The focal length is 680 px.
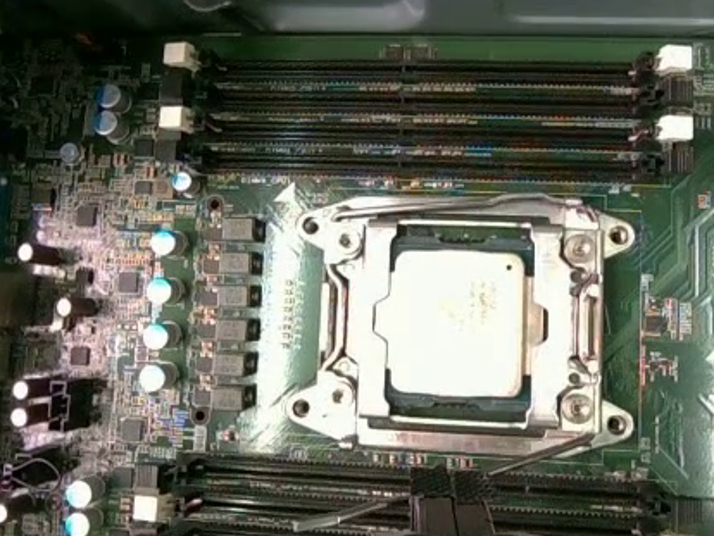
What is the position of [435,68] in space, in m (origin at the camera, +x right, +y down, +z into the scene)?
(0.025, -0.062, 0.209)

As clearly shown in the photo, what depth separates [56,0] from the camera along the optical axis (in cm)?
20.2

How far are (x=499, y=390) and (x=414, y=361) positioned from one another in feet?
0.08

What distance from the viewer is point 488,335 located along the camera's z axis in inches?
7.75

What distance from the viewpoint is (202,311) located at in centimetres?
22.0

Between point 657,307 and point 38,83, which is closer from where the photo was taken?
point 657,307

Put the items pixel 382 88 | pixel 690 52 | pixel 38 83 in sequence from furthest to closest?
pixel 38 83 → pixel 382 88 → pixel 690 52

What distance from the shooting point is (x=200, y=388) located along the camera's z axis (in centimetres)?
21.8

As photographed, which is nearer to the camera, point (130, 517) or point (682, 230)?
point (682, 230)

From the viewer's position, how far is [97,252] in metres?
0.23

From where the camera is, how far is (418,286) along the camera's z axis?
0.661 ft

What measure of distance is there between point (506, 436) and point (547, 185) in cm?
7.6

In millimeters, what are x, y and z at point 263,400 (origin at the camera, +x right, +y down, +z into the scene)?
(-29, 41, 215)

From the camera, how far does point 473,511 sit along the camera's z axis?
13.4 cm

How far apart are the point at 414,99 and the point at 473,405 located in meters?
0.10

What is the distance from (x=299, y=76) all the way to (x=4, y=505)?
0.517 feet

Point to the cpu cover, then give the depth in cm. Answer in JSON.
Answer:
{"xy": [583, 309], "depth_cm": 19.5}

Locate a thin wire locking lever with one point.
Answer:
(544, 454)

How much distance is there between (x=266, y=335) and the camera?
0.22 m
